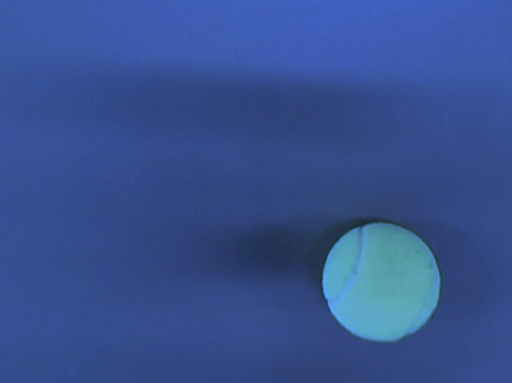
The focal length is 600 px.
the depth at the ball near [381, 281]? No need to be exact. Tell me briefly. Somewhere near 13 inches.
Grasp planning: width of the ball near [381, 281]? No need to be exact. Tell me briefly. About 3 inches.
